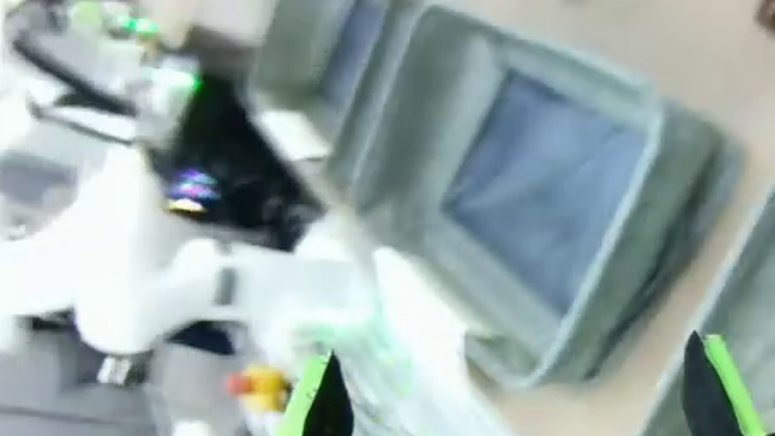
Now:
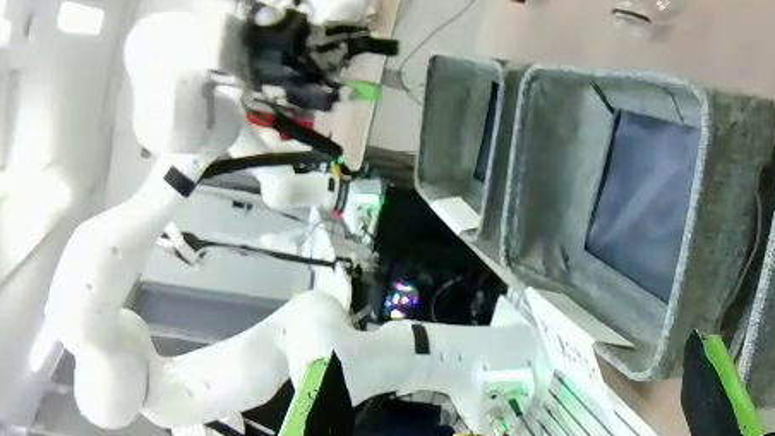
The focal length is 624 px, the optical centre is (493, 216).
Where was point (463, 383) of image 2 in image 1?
[268, 315]
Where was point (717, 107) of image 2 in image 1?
[669, 122]
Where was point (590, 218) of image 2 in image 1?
[455, 177]
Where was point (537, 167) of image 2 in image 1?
[409, 112]
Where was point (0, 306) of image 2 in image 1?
out of view
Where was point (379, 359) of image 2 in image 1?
[184, 281]
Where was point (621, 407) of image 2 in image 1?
[465, 393]
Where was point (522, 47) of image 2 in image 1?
out of view
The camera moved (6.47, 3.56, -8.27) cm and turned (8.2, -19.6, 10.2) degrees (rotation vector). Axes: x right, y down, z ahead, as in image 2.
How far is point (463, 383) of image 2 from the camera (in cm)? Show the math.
In image 1: (268, 315)
Lens distortion: too large to triangulate
Depth by eye: about 97.8 cm
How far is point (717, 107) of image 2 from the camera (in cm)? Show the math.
In image 1: (669, 122)
Lens distortion: too large to triangulate
Depth by eye: about 39.1 cm
